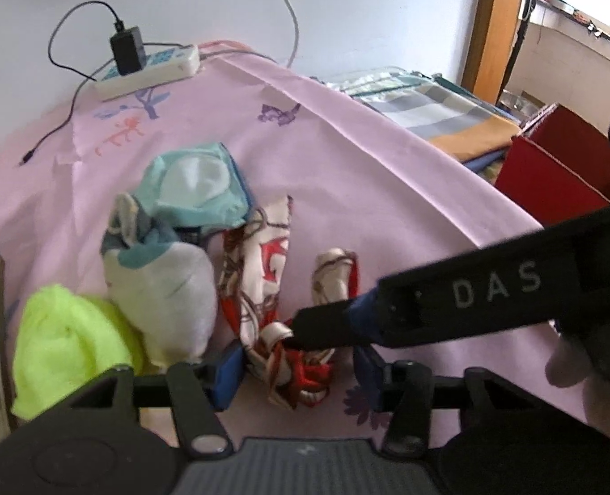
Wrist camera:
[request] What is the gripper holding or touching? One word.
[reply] Scarf
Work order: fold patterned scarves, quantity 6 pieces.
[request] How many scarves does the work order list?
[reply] The work order lists 6 pieces.
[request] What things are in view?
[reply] In view are a red-and-cream patterned scarf, a yellow-green cloth, a bundled grey-white and teal item, a power strip with a black plug, folded fabrics, a red box and black gripper parts on and around a pink-covered table.
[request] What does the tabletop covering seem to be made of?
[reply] It seems to be made of fabric.
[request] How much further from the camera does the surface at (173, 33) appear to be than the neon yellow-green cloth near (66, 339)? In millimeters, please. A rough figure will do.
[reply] ~371 mm
